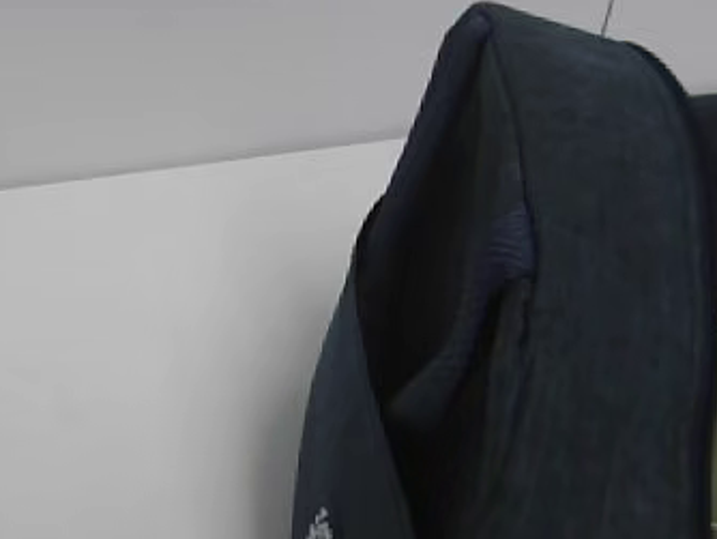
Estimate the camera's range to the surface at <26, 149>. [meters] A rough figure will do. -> Its depth is about 0.53 meters.
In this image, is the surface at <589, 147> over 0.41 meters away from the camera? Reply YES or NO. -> NO
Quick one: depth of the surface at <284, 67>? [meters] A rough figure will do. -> Estimated at 0.56 meters.
